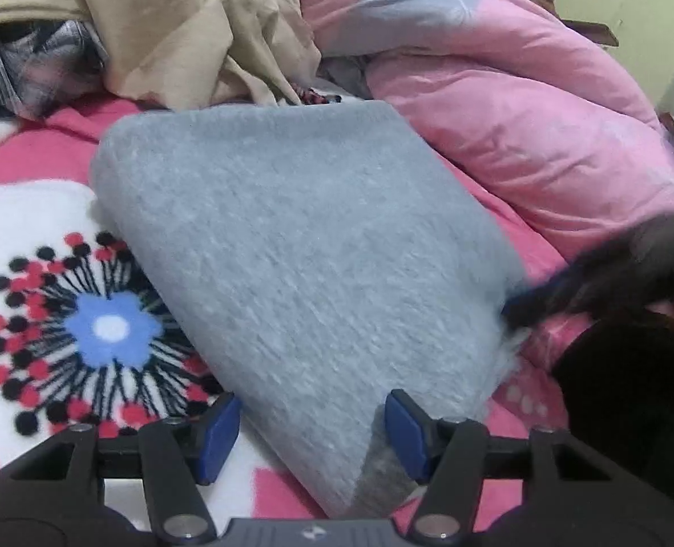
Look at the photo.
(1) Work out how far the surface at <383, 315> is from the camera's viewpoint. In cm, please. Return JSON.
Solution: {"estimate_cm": 18.3}
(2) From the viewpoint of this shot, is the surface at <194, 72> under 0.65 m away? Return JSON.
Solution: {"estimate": true}
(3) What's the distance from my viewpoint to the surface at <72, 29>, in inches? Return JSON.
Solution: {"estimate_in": 9.2}
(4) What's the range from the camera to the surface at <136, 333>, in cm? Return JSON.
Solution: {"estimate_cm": 17.2}
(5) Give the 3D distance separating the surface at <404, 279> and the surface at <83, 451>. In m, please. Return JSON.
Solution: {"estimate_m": 0.162}
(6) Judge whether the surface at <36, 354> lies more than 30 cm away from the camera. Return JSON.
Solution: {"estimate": false}
